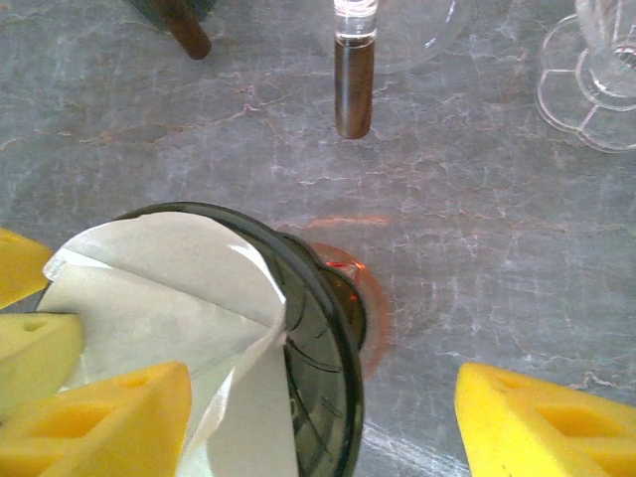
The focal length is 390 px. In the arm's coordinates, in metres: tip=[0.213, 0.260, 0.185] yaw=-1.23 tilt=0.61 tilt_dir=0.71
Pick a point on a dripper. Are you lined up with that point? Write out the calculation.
Dripper: pixel (323, 329)
Where the gripper would land if it went straight down: (327, 377)
Offset right in the picture ≈ -0.001 m
Offset up in the picture ≈ 0.012 m
Picture right, in the arm's axes = (cos(yaw), sin(yaw)) = (cos(-1.23), sin(-1.23)) = (0.334, -0.942)
Picture up, in the arm's axes = (-sin(yaw), cos(yaw)) = (0.942, 0.334)
Move = offset right × picture right + offset up × picture up = -0.001 × (0.334, -0.942) + 0.012 × (0.942, 0.334) = (0.011, 0.005) m
New position = tip + move = (0.213, 0.260) + (0.011, 0.005) = (0.224, 0.265) m
Distance to move = √(0.011² + 0.005²) = 0.012 m
Lined up (within 0.02 m)? 0.012 < 0.02, so yes
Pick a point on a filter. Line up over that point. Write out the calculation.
Filter: pixel (170, 288)
Where the gripper would land if it went straight down: (327, 377)
Offset right in the picture ≈ -0.045 m
Offset up in the picture ≈ 0.022 m
Picture right, in the arm's axes = (cos(yaw), sin(yaw)) = (cos(-1.23), sin(-1.23)) = (0.334, -0.942)
Picture up, in the arm's axes = (-sin(yaw), cos(yaw)) = (0.942, 0.334)
Move = offset right × picture right + offset up × picture up = -0.045 × (0.334, -0.942) + 0.022 × (0.942, 0.334) = (0.006, 0.050) m
New position = tip + move = (0.213, 0.260) + (0.006, 0.050) = (0.219, 0.310) m
Distance to move = √(0.006² + 0.050²) = 0.050 m
Lined up before the move (within 0.02 m)? 0.050 ≥ 0.02, so no
